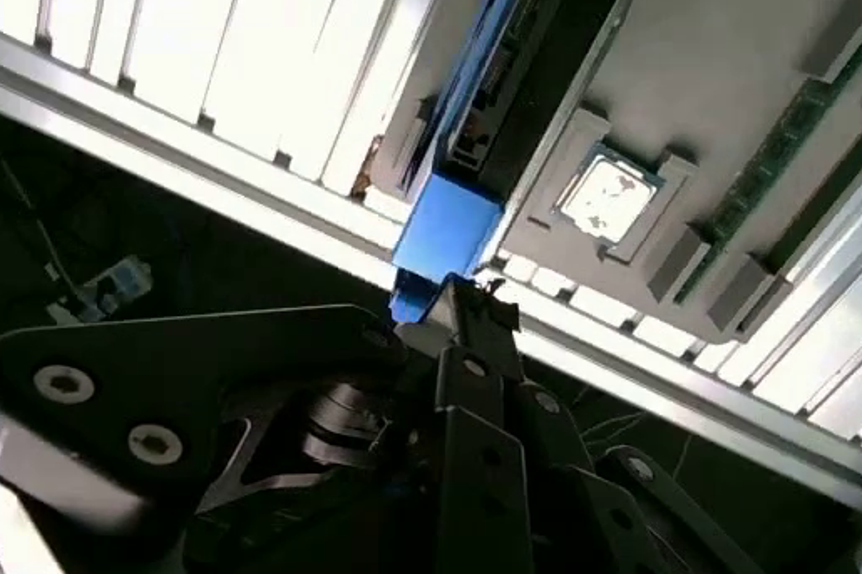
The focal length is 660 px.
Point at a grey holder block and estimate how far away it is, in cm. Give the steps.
Position in the image: (678, 265)
Opposite edges: (654, 295), (698, 235)
Apparent span = sqrt((698 - 654)^2 + (295 - 235)^2) = 74 px
Real span ≈ 3.4 cm
Distance from the camera = focal length * real span / apparent span = 660 * 3.4 / 74 = 30.3 cm
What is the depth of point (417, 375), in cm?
12.0
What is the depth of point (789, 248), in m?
0.305
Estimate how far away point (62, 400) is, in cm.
7.2
